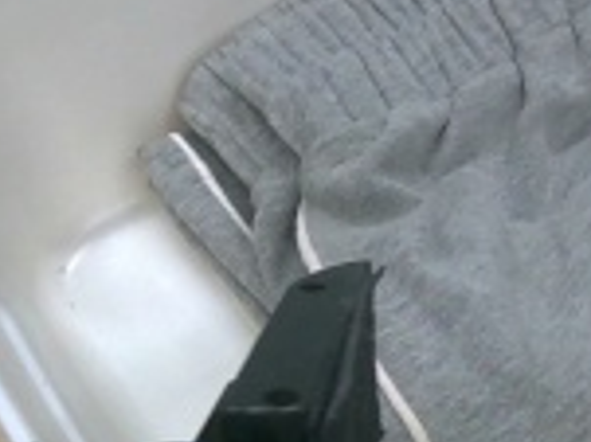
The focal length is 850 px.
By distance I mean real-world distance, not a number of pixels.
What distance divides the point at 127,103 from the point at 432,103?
0.274 ft

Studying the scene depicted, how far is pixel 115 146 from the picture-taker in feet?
0.83

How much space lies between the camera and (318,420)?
0.07 m

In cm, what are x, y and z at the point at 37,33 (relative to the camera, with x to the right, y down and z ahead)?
(-6.0, -4.5, 22.4)

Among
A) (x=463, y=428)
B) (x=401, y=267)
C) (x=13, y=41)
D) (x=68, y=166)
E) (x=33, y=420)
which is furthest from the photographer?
(x=68, y=166)

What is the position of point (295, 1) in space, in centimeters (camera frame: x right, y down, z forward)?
(0.1, -6.2, 24.9)

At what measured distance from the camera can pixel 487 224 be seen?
0.682 feet

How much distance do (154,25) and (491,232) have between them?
0.10 m

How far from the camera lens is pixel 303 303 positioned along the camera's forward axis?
3.63 inches

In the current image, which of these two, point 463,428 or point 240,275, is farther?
point 240,275

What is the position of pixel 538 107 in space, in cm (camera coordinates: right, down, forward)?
(6.7, -3.2, 22.9)

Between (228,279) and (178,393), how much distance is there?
35mm

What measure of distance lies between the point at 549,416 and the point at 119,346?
12.4 centimetres

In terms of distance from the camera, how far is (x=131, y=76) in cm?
24.4

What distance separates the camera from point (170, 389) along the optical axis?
0.23 metres

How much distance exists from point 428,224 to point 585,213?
1.85 inches

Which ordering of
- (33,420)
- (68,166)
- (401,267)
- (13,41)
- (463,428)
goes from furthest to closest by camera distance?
(68,166) > (13,41) > (401,267) > (463,428) > (33,420)

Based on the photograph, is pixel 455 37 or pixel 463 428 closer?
pixel 463 428

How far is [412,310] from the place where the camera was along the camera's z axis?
18.0cm

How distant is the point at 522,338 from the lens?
17.7cm

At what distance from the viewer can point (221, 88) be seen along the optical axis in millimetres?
244
